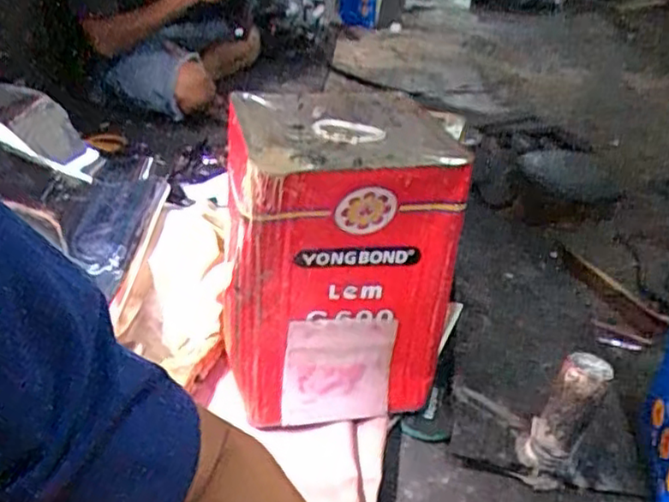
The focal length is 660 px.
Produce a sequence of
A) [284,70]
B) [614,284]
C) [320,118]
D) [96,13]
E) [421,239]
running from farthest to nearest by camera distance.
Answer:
[284,70] → [96,13] → [614,284] → [320,118] → [421,239]

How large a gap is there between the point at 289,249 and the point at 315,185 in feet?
0.312

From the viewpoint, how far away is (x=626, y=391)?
86.3 cm

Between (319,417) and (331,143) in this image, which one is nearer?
(331,143)

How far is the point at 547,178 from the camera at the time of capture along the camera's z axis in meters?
1.420

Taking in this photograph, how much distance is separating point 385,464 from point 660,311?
57.3cm

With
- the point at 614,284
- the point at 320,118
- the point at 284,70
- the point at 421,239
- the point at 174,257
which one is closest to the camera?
the point at 421,239

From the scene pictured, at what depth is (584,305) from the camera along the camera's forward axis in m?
1.106

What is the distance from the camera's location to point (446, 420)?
0.847 metres

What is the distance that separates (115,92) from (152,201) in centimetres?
72.9

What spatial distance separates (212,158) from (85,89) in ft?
1.212

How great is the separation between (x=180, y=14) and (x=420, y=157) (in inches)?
70.35

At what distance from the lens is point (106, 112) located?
5.308ft

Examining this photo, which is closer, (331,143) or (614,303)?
(331,143)

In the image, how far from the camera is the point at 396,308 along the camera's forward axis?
79.8 centimetres

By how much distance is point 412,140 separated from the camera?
777 millimetres

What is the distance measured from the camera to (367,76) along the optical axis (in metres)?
2.354

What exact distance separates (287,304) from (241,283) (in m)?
0.063

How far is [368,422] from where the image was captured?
32.88 inches

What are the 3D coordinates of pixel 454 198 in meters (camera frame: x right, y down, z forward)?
(0.128, -0.056, 0.708)

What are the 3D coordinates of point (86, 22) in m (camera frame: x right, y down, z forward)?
(-0.605, -0.556, 1.611)

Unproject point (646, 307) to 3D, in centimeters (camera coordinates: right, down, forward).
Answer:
(52.7, 9.6, 111.9)
